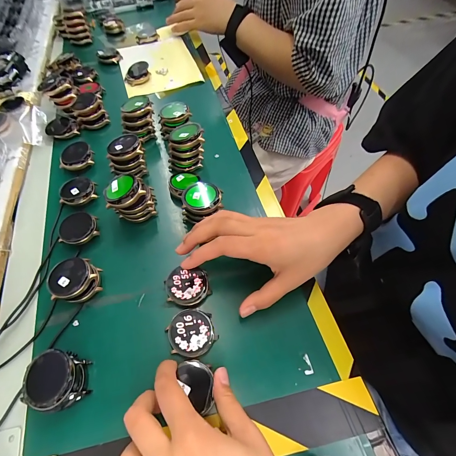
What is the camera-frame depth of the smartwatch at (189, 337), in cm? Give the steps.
Opposite edges: (167, 336), (218, 336)
Actual size across the line of sight ~ 4.9 cm
Apparent size = 218 - 167 = 51 px
Focal length ~ 260 px
Depth = focal length * actual size / apparent size = 260 * 4.9 / 51 = 25.0 cm
